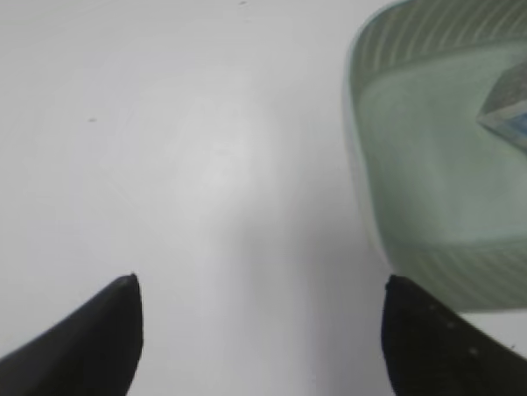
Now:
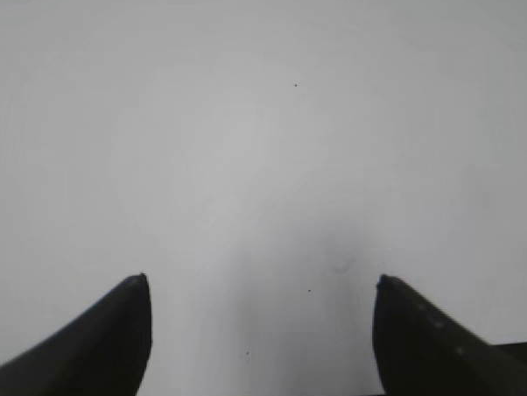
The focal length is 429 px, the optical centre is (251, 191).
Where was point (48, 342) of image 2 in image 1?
on the gripper
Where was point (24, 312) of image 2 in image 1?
out of view
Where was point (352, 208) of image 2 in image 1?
out of view
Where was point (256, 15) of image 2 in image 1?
hidden
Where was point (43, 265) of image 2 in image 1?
out of view
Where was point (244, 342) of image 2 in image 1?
out of view
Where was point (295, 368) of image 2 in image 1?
out of view
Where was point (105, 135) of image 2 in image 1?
out of view
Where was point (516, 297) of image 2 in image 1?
out of view
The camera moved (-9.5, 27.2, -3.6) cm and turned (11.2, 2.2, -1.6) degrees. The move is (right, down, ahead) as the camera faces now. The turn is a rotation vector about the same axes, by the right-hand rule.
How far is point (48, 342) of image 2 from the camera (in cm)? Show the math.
Same point in image 1: it moves with the camera, so can't triangulate
Estimated depth ≈ 8.4 cm
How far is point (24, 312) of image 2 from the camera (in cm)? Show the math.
Same point in image 1: out of view, so can't triangulate
Estimated depth ≈ 28.4 cm
